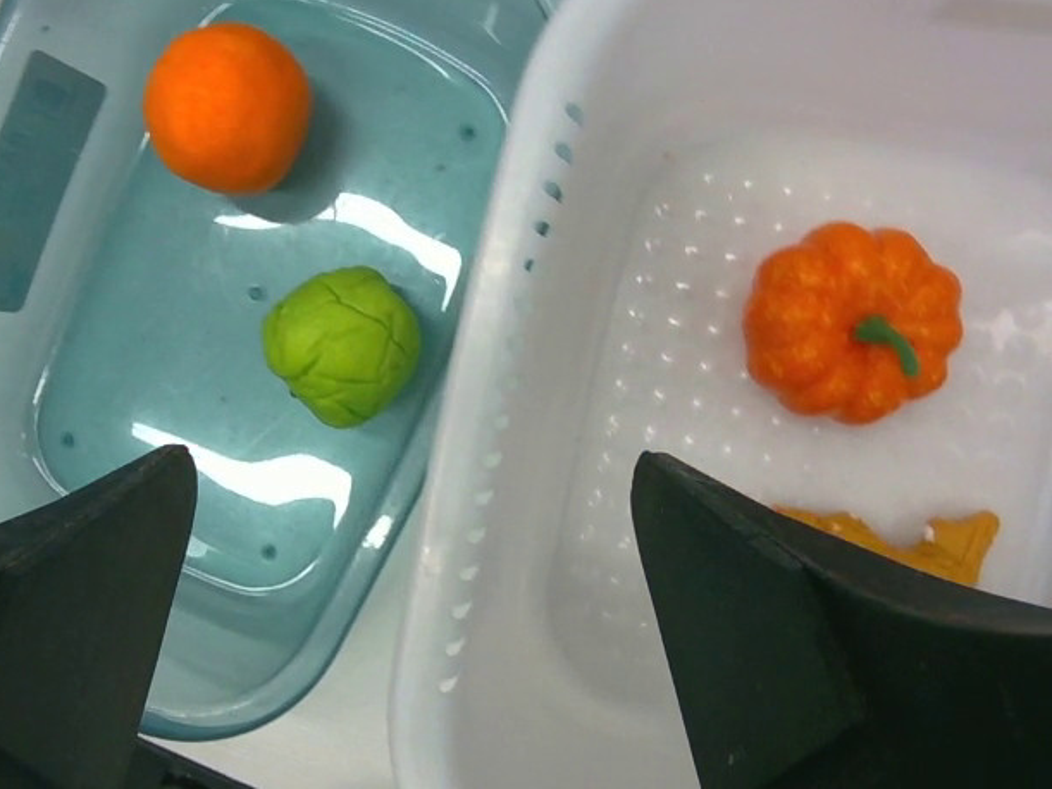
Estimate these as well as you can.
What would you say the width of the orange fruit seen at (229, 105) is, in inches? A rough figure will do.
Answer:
3 in
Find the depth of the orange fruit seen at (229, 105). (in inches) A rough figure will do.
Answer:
12 in
